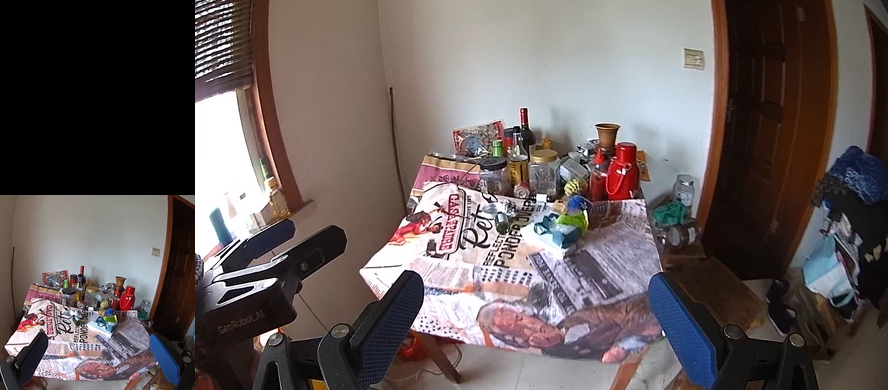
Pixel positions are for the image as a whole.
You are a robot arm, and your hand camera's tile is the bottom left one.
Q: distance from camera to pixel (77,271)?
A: About 107.5 cm.
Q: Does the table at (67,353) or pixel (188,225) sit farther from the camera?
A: Pixel (188,225).
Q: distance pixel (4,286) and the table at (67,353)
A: About 92.6 cm.
